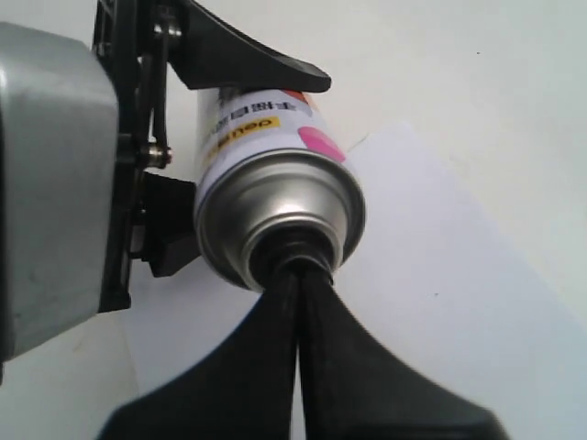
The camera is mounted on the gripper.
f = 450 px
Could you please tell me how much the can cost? I can't tell the can's price from this photo.
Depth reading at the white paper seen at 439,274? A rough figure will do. 254 millimetres
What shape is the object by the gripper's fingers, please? It is cylindrical, with a rounded, tapering metal end.
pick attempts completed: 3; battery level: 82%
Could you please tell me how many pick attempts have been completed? 3 pick attempts have been completed.
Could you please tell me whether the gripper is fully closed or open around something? The gripper is partly open, with its fingers around a can.
